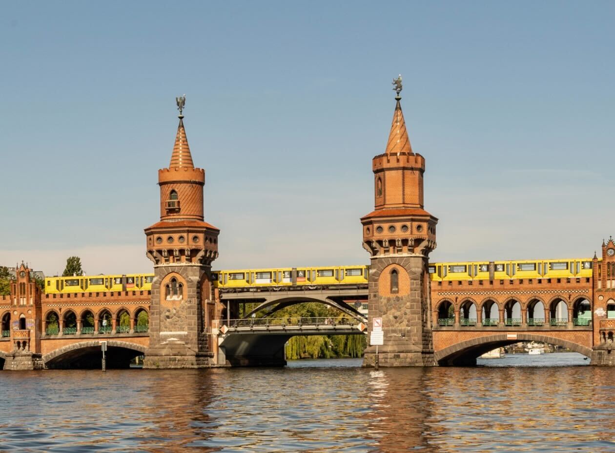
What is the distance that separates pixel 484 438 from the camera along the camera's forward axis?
41344mm

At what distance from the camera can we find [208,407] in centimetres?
5638

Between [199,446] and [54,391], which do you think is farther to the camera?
[54,391]

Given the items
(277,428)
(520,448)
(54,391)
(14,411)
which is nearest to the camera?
(520,448)

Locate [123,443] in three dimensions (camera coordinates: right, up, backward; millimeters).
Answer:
(-6775, -8025, -41344)

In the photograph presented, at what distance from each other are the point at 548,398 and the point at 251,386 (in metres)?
22.9

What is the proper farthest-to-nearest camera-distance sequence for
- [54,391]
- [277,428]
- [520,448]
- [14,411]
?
1. [54,391]
2. [14,411]
3. [277,428]
4. [520,448]

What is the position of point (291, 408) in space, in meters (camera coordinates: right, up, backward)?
(-0.81, -9.08, -55.81)

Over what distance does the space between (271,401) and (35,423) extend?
49.4 feet

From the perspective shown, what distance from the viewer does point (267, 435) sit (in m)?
43.7

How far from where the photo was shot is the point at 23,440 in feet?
142

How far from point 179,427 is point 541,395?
79.6 feet

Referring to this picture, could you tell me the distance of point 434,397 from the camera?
60750 mm

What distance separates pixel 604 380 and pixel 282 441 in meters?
37.7

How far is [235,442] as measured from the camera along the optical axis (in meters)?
41.5

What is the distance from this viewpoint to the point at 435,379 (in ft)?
256

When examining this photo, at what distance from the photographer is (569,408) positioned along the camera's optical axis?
2068 inches

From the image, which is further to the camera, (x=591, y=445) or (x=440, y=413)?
(x=440, y=413)

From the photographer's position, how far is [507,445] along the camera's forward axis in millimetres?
39438

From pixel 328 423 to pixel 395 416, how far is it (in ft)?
12.2

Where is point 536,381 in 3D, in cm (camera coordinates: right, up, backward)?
(1562, -1061, -7662)

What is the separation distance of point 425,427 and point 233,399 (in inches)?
771

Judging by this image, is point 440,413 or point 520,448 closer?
point 520,448
